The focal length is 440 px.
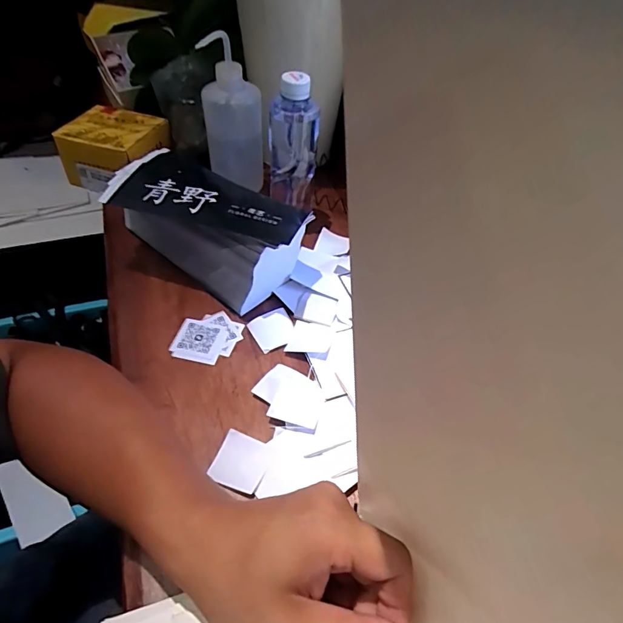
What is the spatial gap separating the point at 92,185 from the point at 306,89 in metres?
0.334

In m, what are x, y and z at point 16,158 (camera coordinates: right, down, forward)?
(-0.702, -0.364, 1.039)

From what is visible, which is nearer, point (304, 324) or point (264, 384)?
point (264, 384)

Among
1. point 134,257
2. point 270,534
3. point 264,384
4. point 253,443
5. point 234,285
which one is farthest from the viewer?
point 134,257

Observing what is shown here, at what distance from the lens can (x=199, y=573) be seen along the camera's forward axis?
237 millimetres

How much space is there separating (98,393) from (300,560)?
20.7cm

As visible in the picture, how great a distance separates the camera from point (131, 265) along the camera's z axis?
515mm

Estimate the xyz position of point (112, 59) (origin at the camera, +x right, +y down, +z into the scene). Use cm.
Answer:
(-36.2, -45.7, 79.3)

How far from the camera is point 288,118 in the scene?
498 mm

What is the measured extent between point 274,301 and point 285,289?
2.1 cm

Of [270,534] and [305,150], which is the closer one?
[270,534]

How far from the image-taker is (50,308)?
0.943 meters

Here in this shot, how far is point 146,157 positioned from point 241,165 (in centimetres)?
12.0

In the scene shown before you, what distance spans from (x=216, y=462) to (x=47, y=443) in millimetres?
127

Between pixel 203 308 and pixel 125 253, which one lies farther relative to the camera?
pixel 125 253

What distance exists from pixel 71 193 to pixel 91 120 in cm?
42.6

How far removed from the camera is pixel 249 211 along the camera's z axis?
1.475 feet

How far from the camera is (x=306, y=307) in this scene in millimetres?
484

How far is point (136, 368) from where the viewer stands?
424 mm

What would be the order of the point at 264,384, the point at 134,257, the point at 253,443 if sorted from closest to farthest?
the point at 253,443 → the point at 264,384 → the point at 134,257

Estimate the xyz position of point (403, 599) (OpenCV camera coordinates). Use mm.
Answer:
(48, 149, 226)

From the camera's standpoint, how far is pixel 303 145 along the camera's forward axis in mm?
521

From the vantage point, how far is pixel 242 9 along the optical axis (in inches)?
24.84
